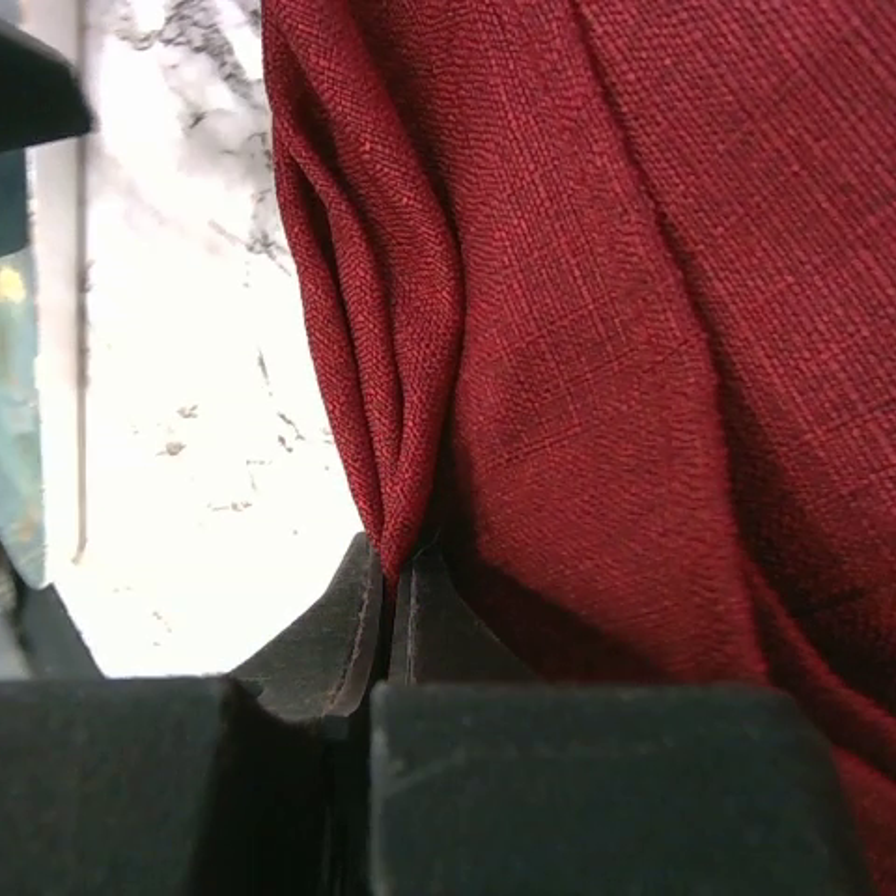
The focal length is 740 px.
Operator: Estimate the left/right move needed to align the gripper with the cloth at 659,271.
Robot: Right: 36 mm
